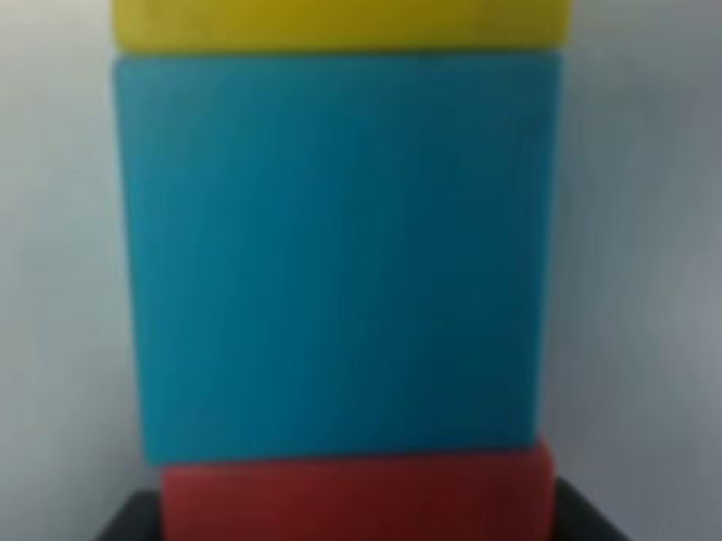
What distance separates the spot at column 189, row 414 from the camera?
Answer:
Judging by eye, the spot at column 189, row 414 is 4.0 inches from the camera.
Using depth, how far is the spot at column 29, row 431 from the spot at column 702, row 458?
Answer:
The vector from the spot at column 29, row 431 to the spot at column 702, row 458 has a length of 3.8 inches.
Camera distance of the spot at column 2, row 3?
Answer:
Judging by eye, the spot at column 2, row 3 is 4.5 inches from the camera.
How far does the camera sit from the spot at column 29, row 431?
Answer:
Judging by eye, the spot at column 29, row 431 is 5.0 inches from the camera.
